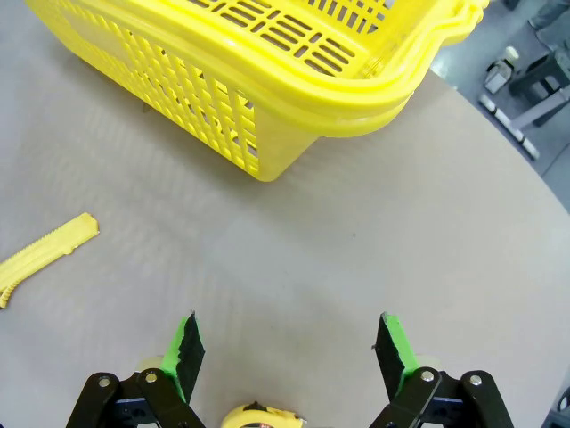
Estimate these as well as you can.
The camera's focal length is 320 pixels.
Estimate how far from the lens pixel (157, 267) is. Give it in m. I'd estimate 0.239 meters.
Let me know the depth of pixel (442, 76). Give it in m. About 1.478 meters from the camera.
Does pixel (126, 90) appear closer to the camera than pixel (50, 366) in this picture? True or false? False.
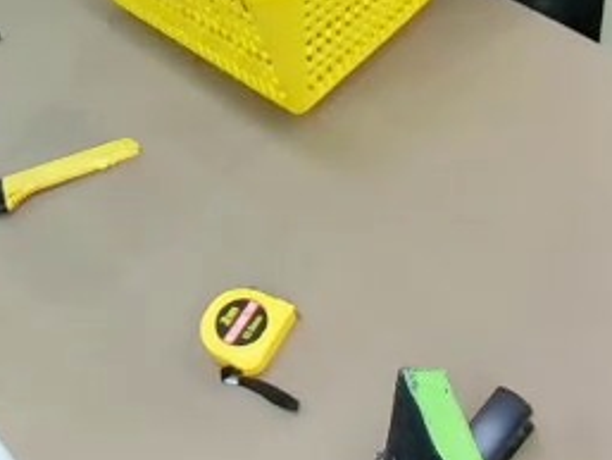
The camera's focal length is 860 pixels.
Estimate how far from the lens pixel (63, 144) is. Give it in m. I'd estimate 0.770 meters.
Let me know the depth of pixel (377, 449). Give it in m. About 0.578 meters from the camera.
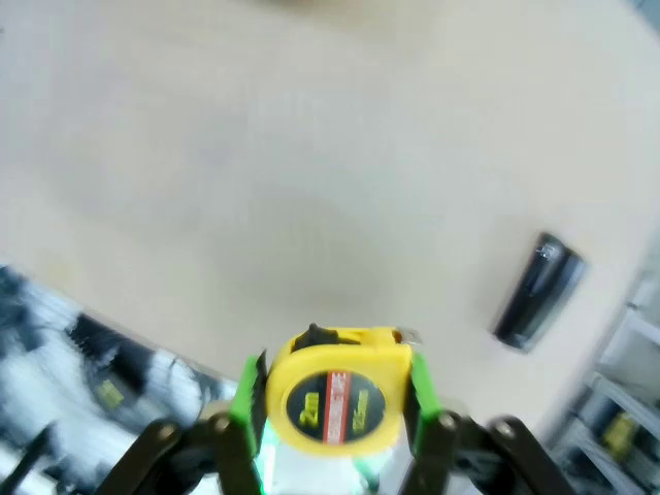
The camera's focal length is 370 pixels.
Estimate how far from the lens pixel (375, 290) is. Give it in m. I'd estimate 0.337 meters.
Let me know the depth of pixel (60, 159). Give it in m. About 0.287 meters from the camera.
